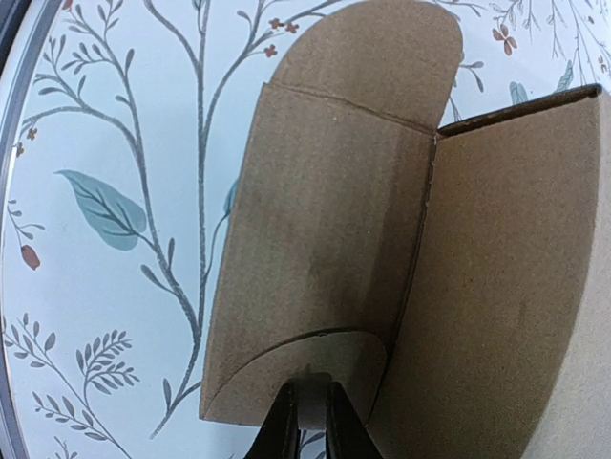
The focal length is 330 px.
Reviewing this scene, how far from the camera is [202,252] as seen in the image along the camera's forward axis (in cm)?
8.8

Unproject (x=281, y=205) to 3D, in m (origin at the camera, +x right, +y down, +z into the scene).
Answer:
(-0.007, -0.006, 0.090)

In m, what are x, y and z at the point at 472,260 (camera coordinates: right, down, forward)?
(0.042, 0.008, 0.075)

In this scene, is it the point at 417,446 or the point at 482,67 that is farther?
the point at 482,67

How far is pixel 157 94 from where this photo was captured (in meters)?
0.082

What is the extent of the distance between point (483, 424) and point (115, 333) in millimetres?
102

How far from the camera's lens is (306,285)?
0.093 metres

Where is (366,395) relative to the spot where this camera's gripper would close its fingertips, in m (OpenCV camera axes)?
(0.019, 0.004, 0.007)

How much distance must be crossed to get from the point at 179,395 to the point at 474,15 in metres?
0.179

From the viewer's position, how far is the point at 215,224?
0.089 meters

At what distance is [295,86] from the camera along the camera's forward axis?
3.51 inches

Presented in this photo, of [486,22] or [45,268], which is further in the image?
[486,22]

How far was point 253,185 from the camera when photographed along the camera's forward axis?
0.292ft

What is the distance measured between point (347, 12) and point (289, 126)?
0.046 metres

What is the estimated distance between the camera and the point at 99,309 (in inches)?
3.25

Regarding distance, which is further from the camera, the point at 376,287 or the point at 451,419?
the point at 376,287

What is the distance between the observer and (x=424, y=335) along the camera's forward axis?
0.087m

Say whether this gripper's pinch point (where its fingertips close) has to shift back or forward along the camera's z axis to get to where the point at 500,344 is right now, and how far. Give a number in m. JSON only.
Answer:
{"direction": "back", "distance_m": 0.035}

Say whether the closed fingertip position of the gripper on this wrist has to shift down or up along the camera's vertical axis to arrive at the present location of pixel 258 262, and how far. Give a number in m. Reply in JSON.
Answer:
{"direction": "up", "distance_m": 0.043}

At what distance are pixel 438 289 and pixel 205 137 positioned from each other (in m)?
0.078

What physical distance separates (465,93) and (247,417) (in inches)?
5.35

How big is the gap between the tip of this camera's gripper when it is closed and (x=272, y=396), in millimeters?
12

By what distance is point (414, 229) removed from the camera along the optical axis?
0.098 meters

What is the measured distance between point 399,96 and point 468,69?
1.48 inches

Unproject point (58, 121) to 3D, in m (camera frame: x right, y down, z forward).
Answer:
(-0.076, -0.032, 0.076)
